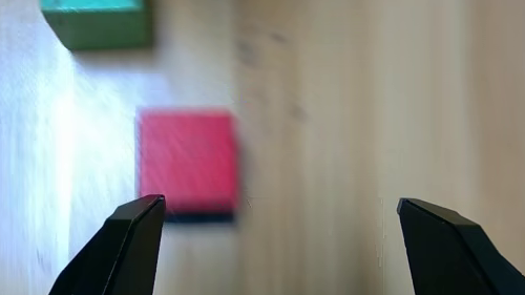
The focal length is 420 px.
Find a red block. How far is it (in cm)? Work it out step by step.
Position in the image: (188, 148)
Endpoints: (140, 162), (236, 162)
Size in the image = 236 − 140 = 96 px
Actual size ≈ 3.9 cm
Depth = focal length × actual size / size in the image = 420 × 3.9 / 96 = 17.1 cm
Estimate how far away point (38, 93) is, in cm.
19.6
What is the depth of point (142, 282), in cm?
10.4
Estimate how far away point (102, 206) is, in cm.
19.7
